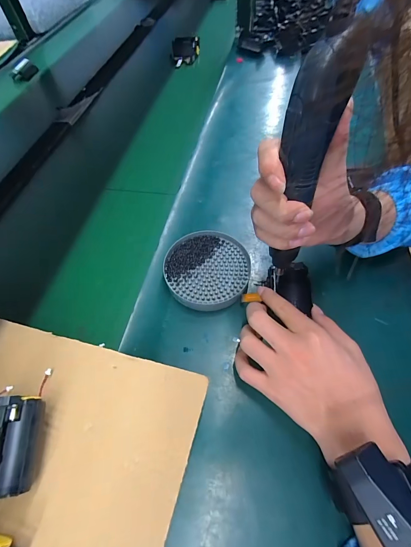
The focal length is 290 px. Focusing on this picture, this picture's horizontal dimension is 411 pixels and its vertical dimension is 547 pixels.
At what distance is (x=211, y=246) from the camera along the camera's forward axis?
400mm

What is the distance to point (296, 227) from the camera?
0.25 m

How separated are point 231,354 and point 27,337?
22.2 cm

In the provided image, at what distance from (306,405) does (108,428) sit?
176 millimetres

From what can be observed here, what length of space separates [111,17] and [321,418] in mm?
1442

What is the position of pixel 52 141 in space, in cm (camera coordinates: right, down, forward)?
(-31.4, -27.2, 58.5)

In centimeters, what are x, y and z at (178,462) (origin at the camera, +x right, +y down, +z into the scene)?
(-2.2, 15.1, 23.1)

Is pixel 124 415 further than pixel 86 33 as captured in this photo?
No

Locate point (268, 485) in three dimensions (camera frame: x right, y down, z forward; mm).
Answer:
(60, 202, 273)

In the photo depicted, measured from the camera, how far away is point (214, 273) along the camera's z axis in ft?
1.25

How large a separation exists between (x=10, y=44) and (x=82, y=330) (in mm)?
1099

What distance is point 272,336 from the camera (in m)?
0.28

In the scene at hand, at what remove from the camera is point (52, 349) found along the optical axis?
0.968 feet

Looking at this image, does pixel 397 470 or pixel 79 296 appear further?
pixel 79 296

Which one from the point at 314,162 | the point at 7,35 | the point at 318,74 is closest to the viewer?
the point at 318,74

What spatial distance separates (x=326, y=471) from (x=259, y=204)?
23.7 cm

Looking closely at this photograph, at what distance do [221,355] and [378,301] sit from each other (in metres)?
0.21

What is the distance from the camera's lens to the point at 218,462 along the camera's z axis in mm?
281

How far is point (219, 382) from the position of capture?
1.036 feet

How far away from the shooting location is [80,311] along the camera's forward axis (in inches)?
15.27

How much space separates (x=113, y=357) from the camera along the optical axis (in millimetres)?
288

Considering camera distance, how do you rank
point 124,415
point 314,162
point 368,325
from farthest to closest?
point 368,325 → point 124,415 → point 314,162

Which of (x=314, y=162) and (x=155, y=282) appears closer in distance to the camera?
(x=314, y=162)
